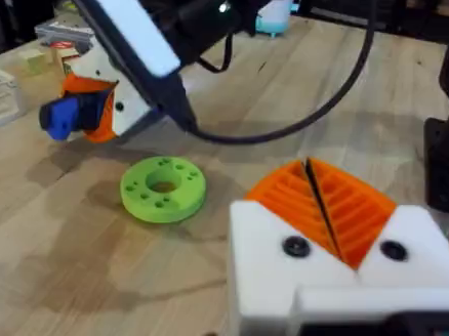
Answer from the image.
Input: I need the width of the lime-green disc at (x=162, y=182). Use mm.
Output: Close to 86 mm.
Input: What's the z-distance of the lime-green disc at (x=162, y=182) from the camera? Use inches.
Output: Looks like 16.2 in.
